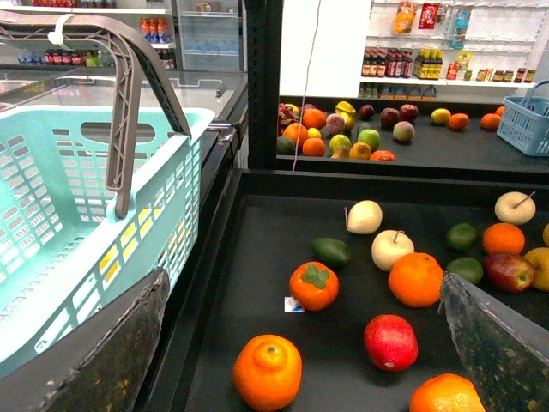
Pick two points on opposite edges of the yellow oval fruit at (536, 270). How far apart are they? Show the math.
Actual size ≈ 7.9 cm
Edges: (536, 248), (536, 288)
Size in the image = 288 - 248 = 40 px
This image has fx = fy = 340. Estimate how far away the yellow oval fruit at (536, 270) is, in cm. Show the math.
Depth = focal length × actual size / size in the image = 340 × 7.9 / 40 = 67.2 cm
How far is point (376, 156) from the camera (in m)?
1.094
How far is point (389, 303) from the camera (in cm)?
63.6
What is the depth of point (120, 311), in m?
0.077
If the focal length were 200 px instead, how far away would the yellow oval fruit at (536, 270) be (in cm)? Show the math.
Depth = focal length × actual size / size in the image = 200 × 7.9 / 40 = 39.5 cm
